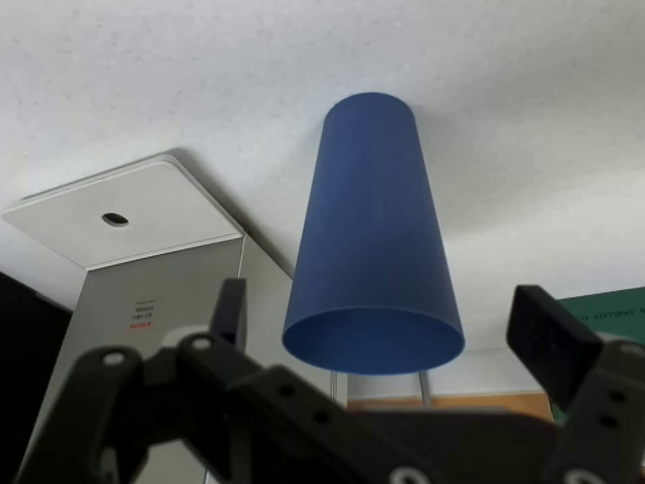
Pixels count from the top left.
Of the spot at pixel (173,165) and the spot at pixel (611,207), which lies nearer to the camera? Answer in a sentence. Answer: Looking at the spot at pixel (173,165) and the spot at pixel (611,207), the camera sits closer to the spot at pixel (173,165).
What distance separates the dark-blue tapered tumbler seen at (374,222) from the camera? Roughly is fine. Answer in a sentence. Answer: The dark-blue tapered tumbler seen at (374,222) has a depth from the camera of 23 cm.
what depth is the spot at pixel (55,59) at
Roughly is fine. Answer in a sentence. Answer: The image puts the spot at pixel (55,59) at a depth of 29 cm.
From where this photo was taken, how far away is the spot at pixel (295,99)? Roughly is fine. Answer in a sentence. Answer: The depth of the spot at pixel (295,99) is 31 cm.
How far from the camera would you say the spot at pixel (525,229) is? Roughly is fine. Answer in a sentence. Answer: The spot at pixel (525,229) appears at a camera distance of 41 cm.
